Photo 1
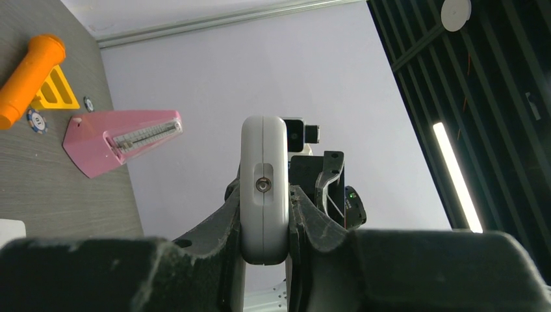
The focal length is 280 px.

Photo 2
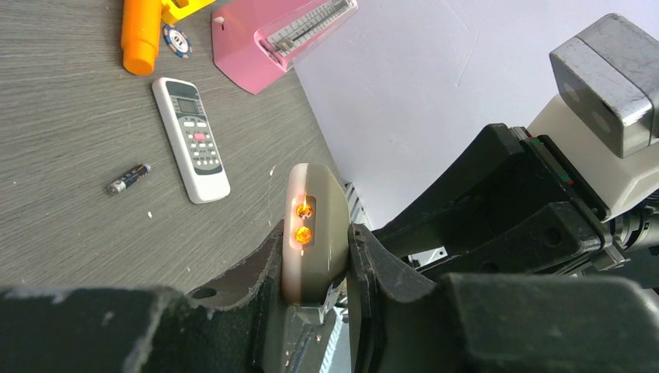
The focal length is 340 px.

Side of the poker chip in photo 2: left.
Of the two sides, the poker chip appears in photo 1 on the left.
